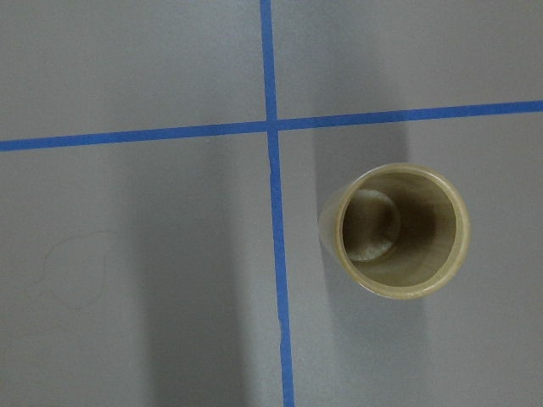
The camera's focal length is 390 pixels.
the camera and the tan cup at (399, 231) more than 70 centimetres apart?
no
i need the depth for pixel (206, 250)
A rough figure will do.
around 37 centimetres
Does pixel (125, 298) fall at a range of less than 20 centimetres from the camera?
no
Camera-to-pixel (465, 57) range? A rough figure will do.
around 36 centimetres
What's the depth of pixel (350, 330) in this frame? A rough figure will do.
around 36 centimetres
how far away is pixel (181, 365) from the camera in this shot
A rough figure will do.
around 37 centimetres
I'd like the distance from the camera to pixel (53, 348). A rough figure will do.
around 38 centimetres
